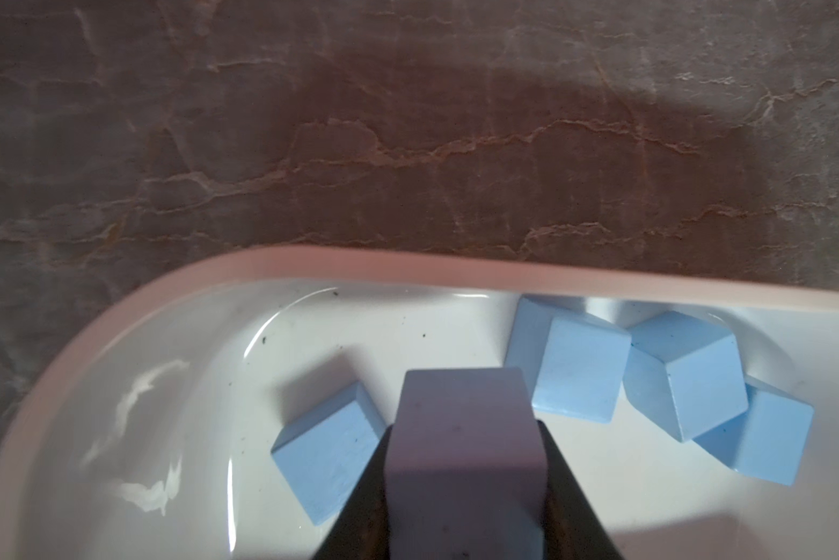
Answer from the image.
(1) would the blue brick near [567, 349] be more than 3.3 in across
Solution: no
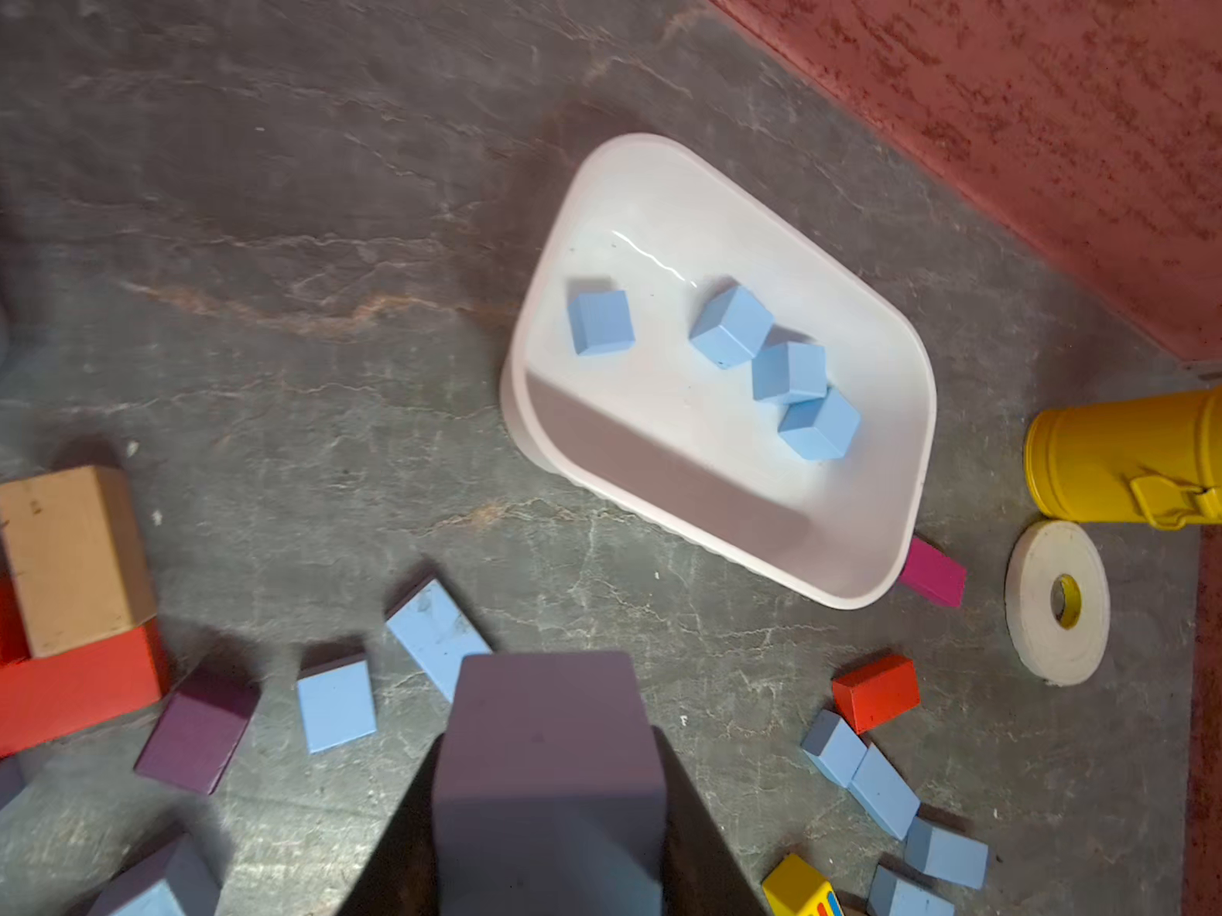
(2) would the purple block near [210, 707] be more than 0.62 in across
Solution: yes
